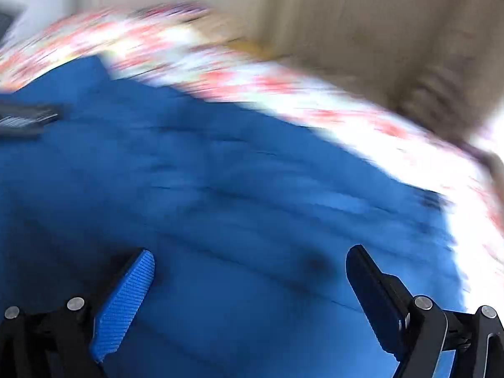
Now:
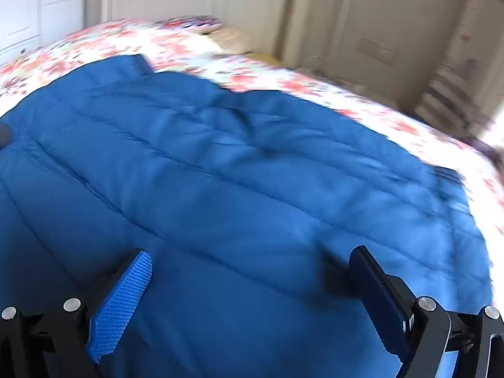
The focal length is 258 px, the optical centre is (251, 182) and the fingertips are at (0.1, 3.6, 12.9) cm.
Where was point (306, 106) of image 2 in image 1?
[279, 128]
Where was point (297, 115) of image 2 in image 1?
[267, 137]
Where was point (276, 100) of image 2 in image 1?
[246, 118]
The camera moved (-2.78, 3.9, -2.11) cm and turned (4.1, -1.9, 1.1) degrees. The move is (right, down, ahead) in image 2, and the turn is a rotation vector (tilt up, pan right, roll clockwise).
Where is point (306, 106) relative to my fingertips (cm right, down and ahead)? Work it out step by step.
Match in image 1: (279, 128)
Lens distortion: too large to triangulate
Estimated depth ≈ 23.4 cm
Right of the camera ≈ 5.3 cm
Down from the camera ≈ -7.2 cm
From the fingertips = (right, down, depth) − fingertips = (5.3, -7.2, 23.4) − (0.1, 3.6, 12.9) = (5.2, -10.8, 10.5) cm
Would the fingertips close on that exact spot? no
